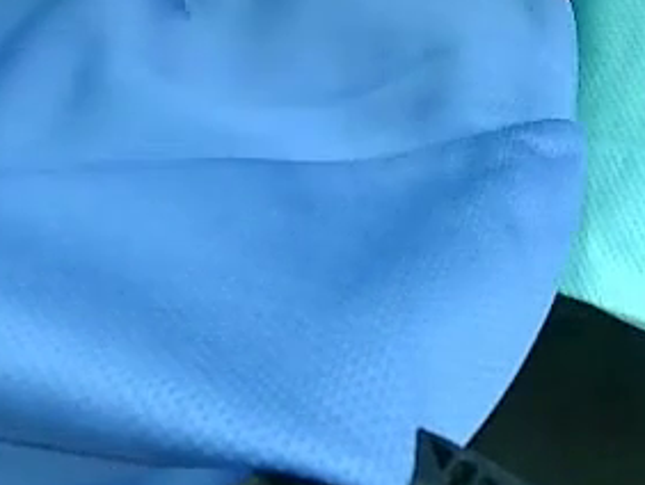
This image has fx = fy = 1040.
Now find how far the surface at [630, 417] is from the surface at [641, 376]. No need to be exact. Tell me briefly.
Around 1 cm.
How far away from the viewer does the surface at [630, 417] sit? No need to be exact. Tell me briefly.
26 cm or so.
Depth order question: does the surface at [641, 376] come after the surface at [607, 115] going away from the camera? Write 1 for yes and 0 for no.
1
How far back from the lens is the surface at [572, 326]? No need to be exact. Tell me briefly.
Approximately 26 cm.
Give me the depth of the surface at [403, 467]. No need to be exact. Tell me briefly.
13 cm.
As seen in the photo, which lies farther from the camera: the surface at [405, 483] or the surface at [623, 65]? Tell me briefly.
The surface at [623, 65] lies farther out.
